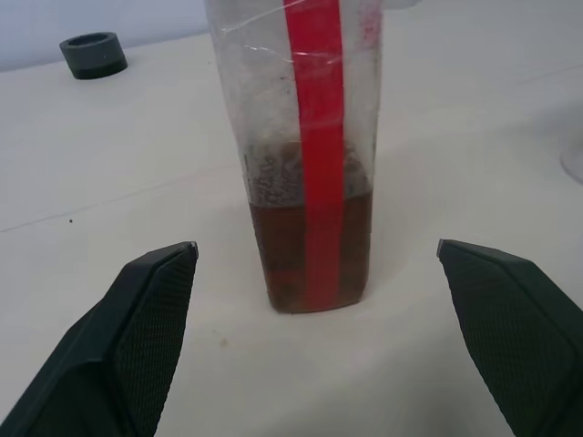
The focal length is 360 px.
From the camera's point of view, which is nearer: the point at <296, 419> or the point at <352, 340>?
the point at <296, 419>

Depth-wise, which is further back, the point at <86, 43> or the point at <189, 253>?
the point at <86, 43>

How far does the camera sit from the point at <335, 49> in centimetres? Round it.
10cm

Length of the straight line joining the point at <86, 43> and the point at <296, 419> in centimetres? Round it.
49cm

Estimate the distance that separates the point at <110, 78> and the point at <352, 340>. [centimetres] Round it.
42cm

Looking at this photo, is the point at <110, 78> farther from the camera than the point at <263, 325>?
yes

